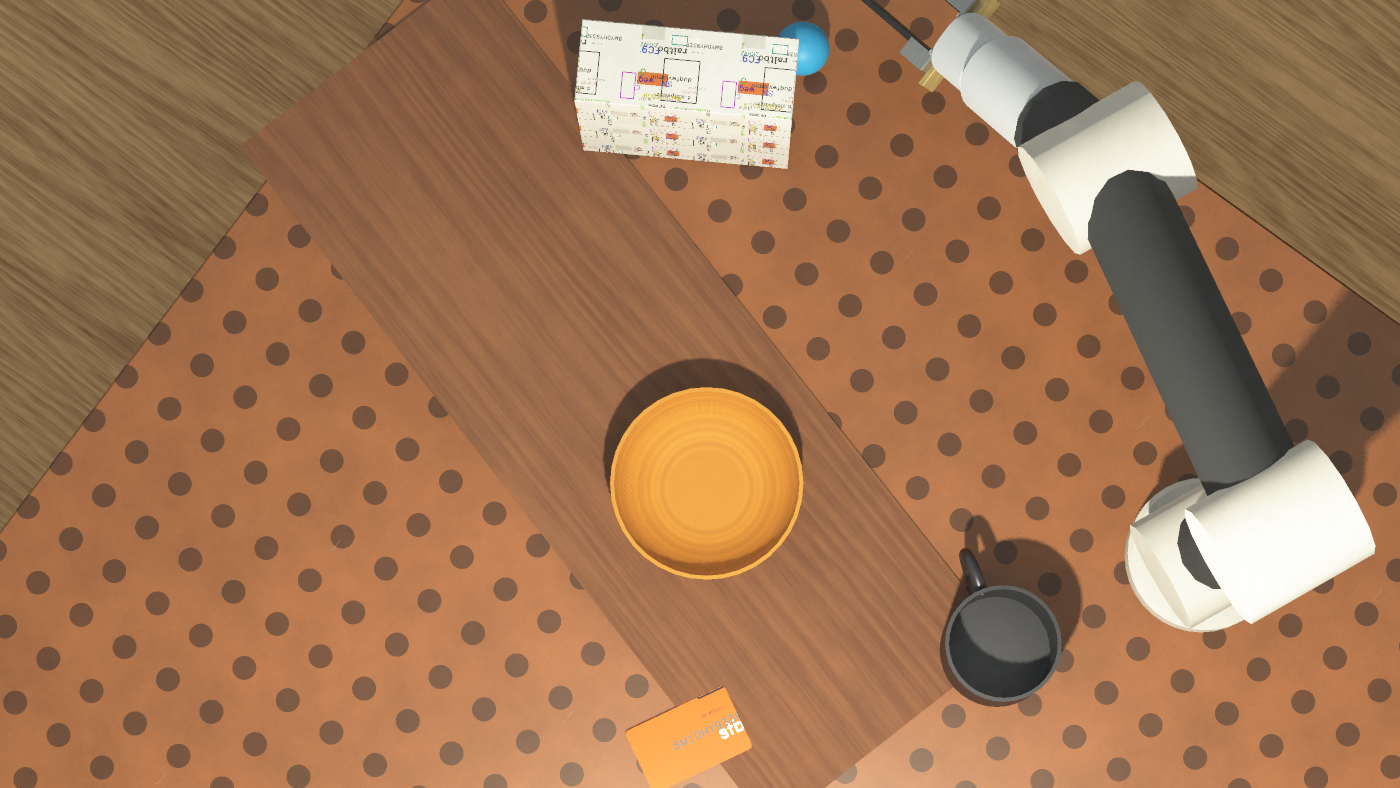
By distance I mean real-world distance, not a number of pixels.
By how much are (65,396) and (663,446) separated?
104.8 cm

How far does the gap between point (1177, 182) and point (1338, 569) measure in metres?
0.330

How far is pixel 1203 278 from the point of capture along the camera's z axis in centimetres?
312.5

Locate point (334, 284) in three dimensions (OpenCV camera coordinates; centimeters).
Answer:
(-29.1, -8.7, 349.6)

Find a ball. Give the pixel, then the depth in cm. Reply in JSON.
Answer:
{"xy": [809, 46], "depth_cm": 347.4}

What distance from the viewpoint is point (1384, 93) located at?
4358 millimetres

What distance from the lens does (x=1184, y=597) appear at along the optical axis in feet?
10.867

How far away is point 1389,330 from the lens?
3.488 metres

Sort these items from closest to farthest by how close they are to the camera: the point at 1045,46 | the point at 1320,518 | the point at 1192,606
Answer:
the point at 1320,518
the point at 1192,606
the point at 1045,46

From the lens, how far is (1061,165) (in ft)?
10.397

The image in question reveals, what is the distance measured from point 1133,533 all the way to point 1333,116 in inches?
43.44

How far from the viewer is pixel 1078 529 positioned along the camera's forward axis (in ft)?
11.386

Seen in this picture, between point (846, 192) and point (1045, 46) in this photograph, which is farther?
point (1045, 46)

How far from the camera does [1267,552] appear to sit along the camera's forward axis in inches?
118.02

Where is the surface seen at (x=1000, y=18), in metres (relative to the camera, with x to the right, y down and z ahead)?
(0.299, -0.373, 4.369)

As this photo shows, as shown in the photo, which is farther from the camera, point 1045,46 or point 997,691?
point 1045,46

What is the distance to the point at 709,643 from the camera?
11.347 ft

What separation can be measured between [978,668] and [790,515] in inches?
7.53

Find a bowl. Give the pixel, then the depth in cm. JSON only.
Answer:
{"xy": [706, 483], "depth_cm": 346.9}
